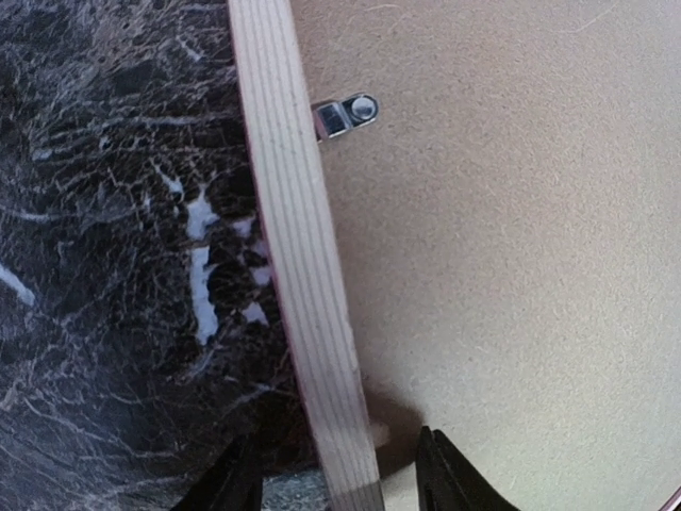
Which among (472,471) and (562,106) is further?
(562,106)

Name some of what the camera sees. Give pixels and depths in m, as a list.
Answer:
- small metal turn clip (346, 113): 0.090 m
- rail (303, 277): 0.082 m

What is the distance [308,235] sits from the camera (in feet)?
0.27

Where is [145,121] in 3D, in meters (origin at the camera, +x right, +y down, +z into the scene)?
(-0.050, -0.036, 0.085)

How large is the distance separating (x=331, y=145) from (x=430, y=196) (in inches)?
1.17

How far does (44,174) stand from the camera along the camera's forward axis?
7.9 cm

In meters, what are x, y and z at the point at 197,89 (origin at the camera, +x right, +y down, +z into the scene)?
(-0.036, -0.045, 0.087)

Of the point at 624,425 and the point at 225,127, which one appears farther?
the point at 624,425

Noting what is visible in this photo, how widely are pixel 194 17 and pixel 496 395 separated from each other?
0.15 m

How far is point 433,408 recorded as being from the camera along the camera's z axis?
100mm

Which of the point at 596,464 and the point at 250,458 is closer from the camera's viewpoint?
the point at 250,458

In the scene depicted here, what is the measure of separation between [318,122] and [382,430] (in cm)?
8.8

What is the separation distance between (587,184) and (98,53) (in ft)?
0.52

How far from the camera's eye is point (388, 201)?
0.308 ft

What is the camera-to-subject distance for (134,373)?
89 millimetres

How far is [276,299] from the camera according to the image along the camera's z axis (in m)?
0.10

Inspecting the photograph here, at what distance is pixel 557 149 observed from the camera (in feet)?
0.32

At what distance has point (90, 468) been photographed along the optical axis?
8.7 centimetres
